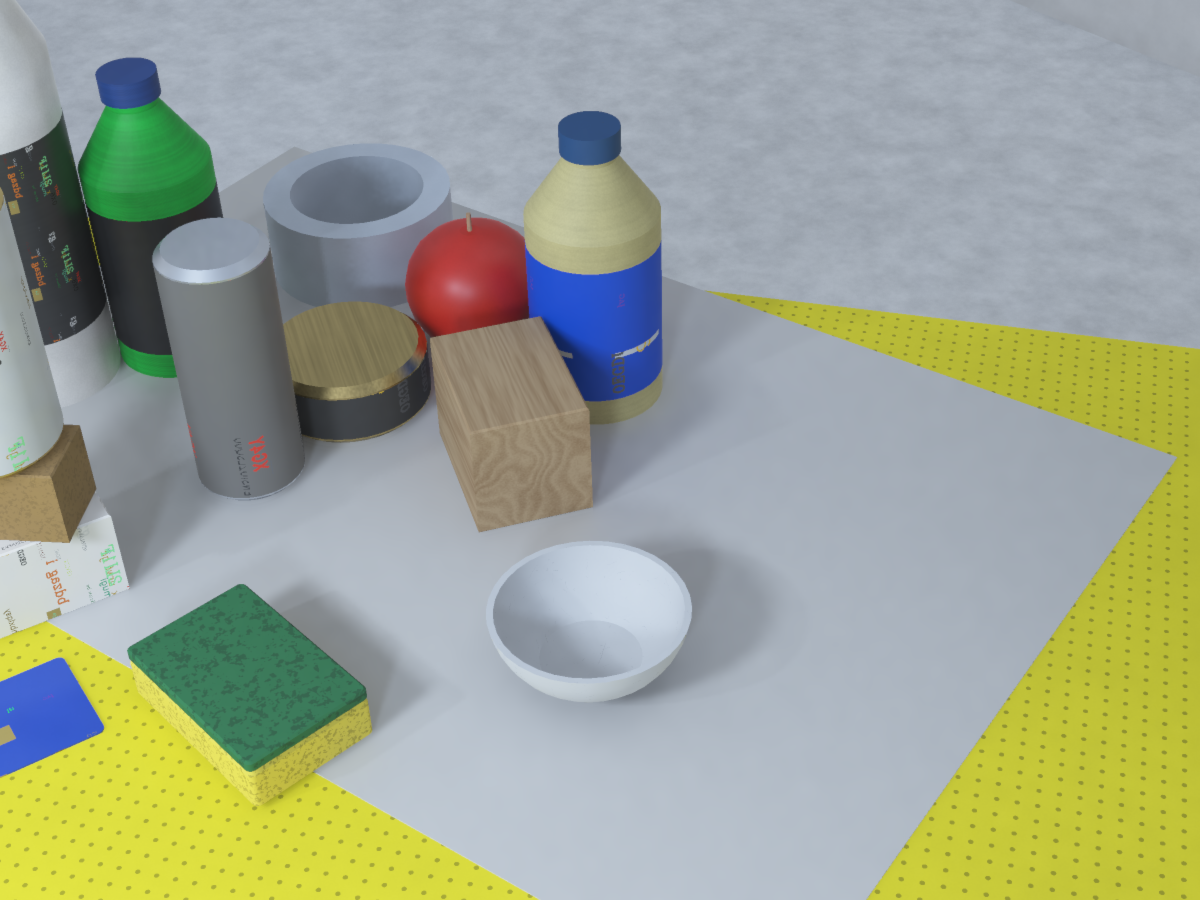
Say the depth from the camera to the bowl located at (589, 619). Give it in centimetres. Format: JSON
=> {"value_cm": 80.5}
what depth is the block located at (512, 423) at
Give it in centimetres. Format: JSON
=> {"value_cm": 82.6}
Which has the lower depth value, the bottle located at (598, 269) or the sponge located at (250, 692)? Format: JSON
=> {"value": "sponge"}
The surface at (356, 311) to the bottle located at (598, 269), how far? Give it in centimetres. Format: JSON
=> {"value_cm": 15.3}
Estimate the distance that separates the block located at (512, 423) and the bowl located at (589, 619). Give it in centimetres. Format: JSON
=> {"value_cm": 9.7}
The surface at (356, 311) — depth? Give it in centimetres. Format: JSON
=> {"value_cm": 94.8}
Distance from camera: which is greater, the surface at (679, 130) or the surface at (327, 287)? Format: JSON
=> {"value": "surface at (679, 130)"}
